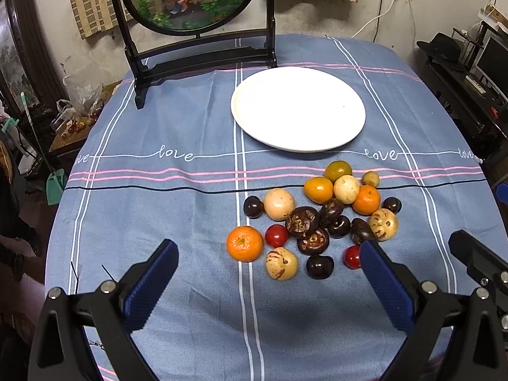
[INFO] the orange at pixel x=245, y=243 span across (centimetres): 4.6
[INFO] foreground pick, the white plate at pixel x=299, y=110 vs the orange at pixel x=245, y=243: orange
